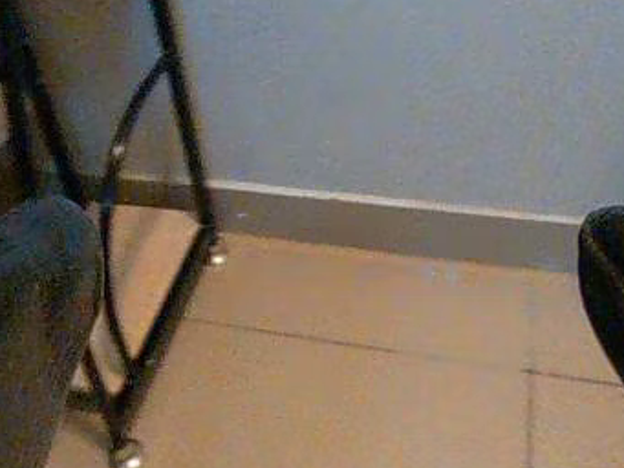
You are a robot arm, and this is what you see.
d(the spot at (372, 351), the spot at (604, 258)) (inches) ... 36
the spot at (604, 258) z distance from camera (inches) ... 4
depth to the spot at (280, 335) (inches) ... 40
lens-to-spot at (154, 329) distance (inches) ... 39
